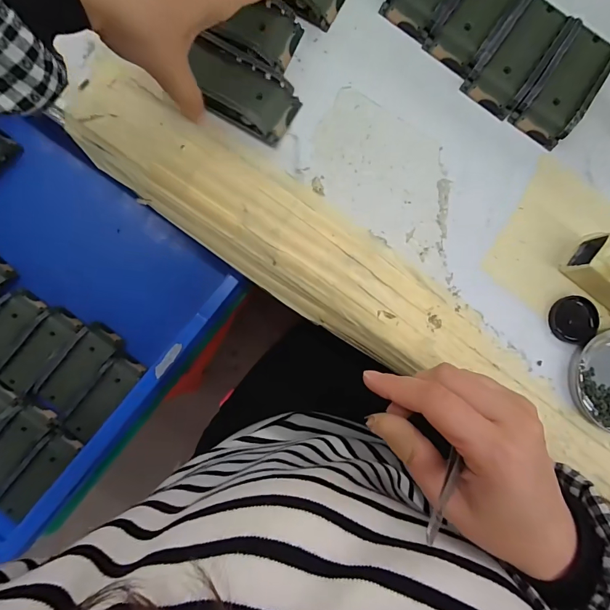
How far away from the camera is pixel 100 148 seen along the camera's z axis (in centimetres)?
28.3

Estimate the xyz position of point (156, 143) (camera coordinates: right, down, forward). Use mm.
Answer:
(-106, -118, 272)

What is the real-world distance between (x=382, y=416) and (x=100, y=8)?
0.775ft

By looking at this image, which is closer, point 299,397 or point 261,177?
point 261,177

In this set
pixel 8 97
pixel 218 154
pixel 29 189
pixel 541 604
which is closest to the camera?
pixel 8 97

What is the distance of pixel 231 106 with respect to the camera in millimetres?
256

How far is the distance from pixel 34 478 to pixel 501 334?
488mm

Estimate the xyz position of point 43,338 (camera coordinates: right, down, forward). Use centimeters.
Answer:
(-28.5, 3.5, 42.7)

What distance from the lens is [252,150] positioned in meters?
0.278

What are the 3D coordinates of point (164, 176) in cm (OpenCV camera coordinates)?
(-10.0, -9.3, 27.1)

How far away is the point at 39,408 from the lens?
1.427ft

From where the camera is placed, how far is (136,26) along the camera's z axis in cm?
18.1

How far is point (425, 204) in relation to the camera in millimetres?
283

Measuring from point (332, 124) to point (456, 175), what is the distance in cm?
10.4

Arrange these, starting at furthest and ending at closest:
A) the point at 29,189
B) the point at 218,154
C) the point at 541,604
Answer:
the point at 29,189 > the point at 218,154 > the point at 541,604

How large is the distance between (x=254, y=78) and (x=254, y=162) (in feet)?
0.190

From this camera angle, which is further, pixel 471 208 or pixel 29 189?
pixel 29 189

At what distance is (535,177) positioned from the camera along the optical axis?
0.939 feet

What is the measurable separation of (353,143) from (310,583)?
0.894 ft

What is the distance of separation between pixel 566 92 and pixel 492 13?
8.3cm

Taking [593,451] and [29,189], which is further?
[29,189]

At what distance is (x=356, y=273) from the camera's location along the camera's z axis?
0.895ft

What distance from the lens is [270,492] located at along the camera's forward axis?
0.206 metres
